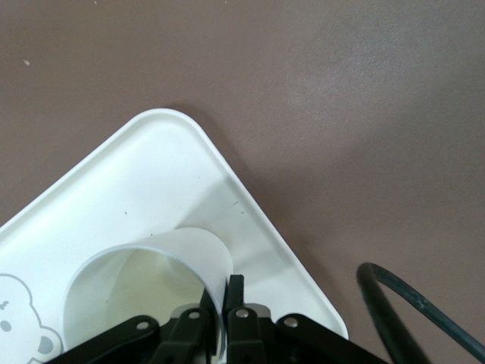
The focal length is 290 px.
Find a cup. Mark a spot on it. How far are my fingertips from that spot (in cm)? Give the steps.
Where the fingertips would meet: at (225, 290), depth ≈ 16.4 cm
Cup: at (155, 274), depth ≈ 20.0 cm
Forward = object depth - fingertip depth = 20.0 - 16.4 = 3.6 cm
Right of the fingertips ≈ -5.0 cm
Down from the fingertips ≈ 0.3 cm
Distance = √(forward² + right² + down²) = √(3.6² + (-5.0)² + 0.3²) = 6.2 cm
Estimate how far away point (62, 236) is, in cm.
21.6
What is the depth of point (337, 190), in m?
0.197
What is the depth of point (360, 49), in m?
0.185
